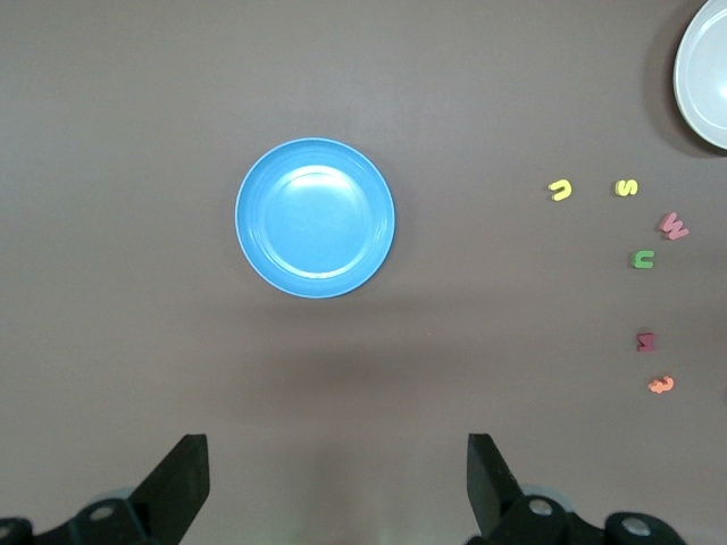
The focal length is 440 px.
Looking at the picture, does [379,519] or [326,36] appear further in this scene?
[379,519]

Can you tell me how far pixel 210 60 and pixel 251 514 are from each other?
2.056 ft

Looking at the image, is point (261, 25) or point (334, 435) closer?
point (261, 25)

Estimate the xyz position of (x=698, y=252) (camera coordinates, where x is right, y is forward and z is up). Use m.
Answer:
(0.438, 0.577, 0.033)

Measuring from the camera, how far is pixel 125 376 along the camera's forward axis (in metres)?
0.607

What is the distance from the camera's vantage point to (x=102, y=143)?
55.1 centimetres

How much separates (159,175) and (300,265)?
0.212m

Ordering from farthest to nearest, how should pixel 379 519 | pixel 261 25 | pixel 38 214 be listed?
pixel 379 519, pixel 38 214, pixel 261 25

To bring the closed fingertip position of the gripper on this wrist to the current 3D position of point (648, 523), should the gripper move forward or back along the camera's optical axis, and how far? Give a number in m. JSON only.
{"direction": "back", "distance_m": 0.070}

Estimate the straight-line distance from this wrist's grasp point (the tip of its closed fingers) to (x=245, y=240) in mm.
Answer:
428

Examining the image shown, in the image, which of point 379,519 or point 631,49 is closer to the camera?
point 631,49

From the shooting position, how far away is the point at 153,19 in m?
0.525

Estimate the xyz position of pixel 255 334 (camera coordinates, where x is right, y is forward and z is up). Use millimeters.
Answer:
(-152, 597, -77)

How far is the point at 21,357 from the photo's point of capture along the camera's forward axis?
0.602m

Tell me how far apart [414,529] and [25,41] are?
0.827m

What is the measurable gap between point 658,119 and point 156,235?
2.154 ft

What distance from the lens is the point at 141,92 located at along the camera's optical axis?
1.771 feet

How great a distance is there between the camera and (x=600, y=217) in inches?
22.38

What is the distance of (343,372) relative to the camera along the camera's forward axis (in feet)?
1.990

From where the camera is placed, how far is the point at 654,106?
0.543 meters

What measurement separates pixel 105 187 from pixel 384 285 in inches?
15.03

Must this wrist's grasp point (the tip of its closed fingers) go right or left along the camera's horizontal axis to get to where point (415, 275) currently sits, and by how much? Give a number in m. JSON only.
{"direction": "right", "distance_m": 0.074}

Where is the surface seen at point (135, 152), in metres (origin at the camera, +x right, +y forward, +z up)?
(-0.293, 0.553, 0.158)

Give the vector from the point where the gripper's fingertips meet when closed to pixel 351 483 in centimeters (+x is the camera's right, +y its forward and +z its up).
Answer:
(-1.2, 47.3, -23.7)

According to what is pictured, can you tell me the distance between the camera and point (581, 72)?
535mm

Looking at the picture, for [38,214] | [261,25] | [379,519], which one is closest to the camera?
[261,25]

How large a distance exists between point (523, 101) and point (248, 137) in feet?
1.132
